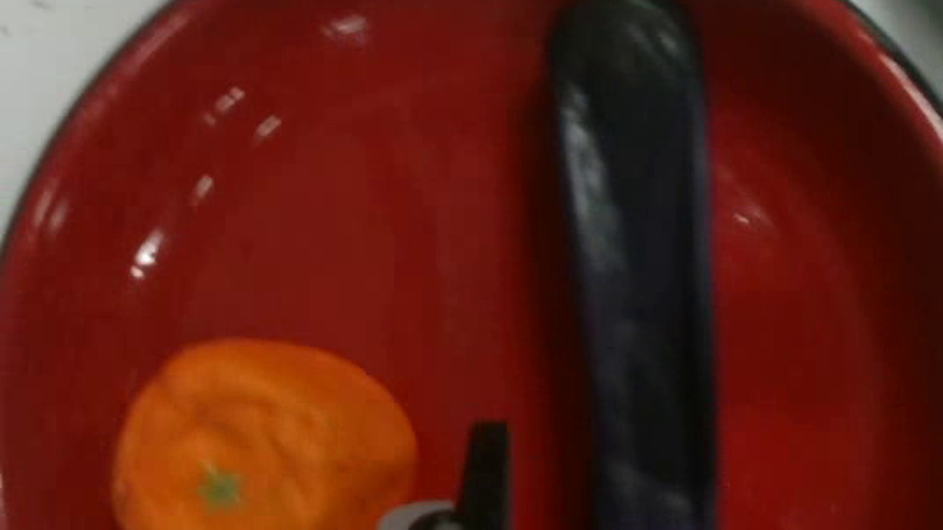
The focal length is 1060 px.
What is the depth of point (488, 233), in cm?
28.3
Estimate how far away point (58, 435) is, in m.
0.27
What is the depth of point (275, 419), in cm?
24.6
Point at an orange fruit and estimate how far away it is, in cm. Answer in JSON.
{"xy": [266, 456], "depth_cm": 24.4}
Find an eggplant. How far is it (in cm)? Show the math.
Location: (637, 298)
Opposite edges: (580, 308), (711, 297)
Apparent size = √((711 - 580)² + (308 - 297)²) = 131 px
Actual size ≈ 3.2 cm
Distance from the camera = focal length · actual size / apparent size = 1060 · 3.2 / 131 = 25.9 cm
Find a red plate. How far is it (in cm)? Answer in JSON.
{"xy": [354, 157], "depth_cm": 29.0}
